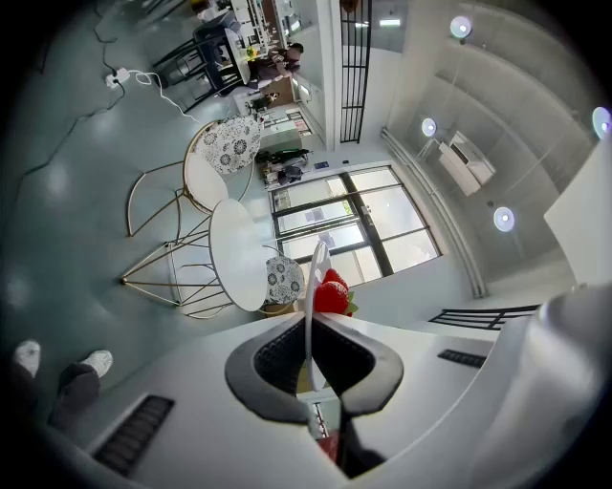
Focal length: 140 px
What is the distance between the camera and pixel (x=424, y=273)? 9.1 feet.
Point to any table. (x=236, y=253)
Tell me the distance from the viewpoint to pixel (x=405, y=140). 12.2 feet.
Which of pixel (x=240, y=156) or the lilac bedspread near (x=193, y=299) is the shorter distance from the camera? I don't see the lilac bedspread anywhere in the frame.
